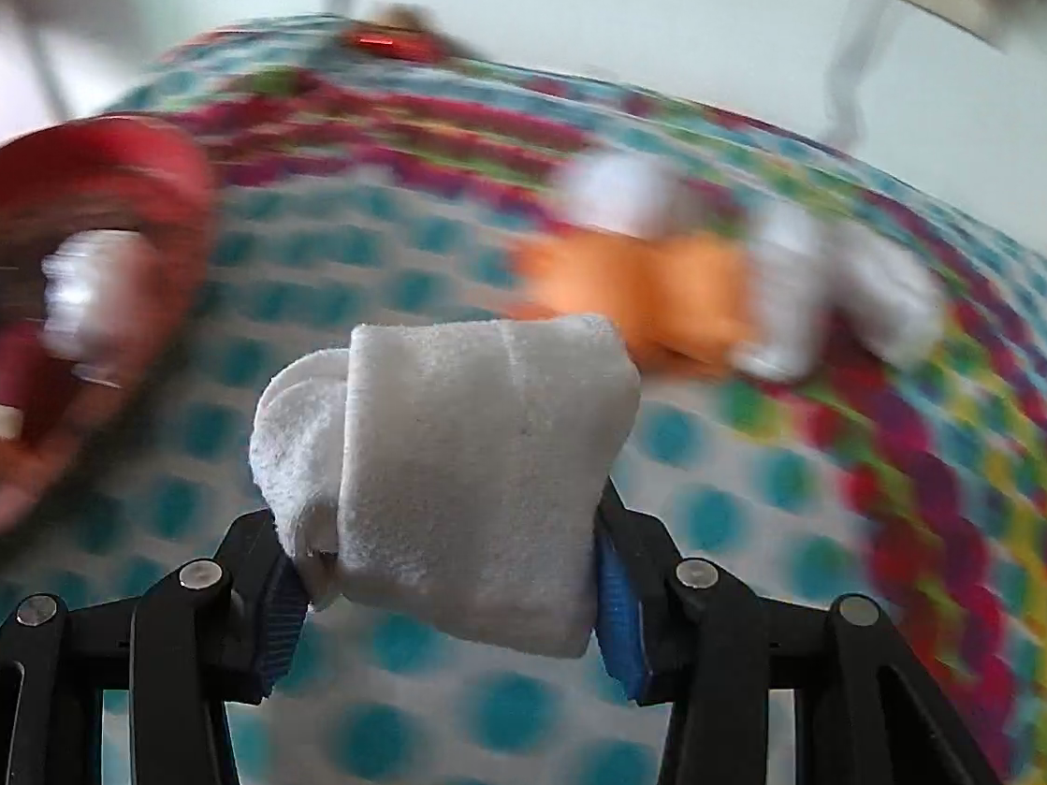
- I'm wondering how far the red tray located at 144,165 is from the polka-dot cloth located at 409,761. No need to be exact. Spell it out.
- fourteen inches
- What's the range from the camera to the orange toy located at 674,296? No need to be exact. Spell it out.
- seven inches
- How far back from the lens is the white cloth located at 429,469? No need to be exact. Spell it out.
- three inches
